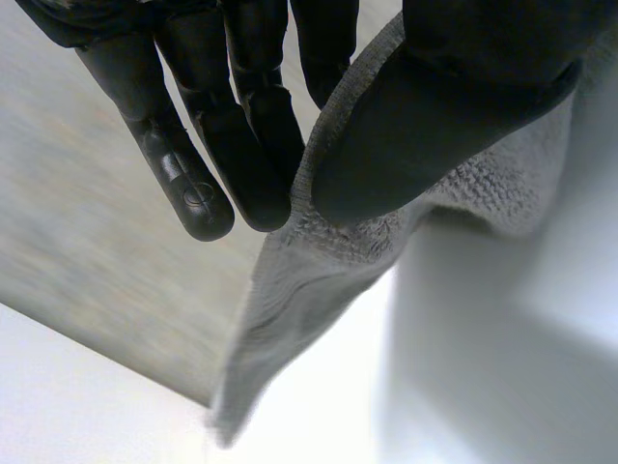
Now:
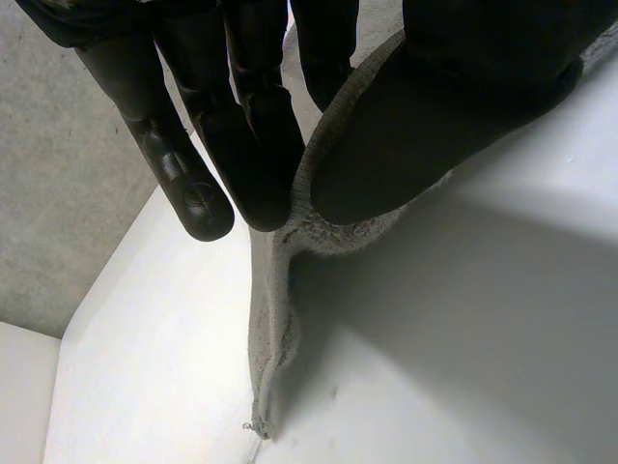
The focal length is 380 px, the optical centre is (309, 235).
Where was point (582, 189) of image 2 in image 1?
out of view
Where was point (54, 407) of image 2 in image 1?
out of view
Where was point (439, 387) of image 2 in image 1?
out of view
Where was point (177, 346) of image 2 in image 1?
out of view
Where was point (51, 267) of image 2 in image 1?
[215, 341]
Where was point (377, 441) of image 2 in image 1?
out of view
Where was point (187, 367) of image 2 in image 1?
out of view
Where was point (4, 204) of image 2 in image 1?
[185, 281]
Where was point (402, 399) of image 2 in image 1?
out of view
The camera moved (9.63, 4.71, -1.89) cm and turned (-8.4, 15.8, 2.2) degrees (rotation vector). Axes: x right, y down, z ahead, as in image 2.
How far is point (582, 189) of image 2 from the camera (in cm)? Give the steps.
Match in image 1: out of view, so can't triangulate
Depth ≈ 12.5 cm
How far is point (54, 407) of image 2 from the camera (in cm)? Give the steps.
Match in image 1: out of view, so can't triangulate
Depth ≈ 48.1 cm
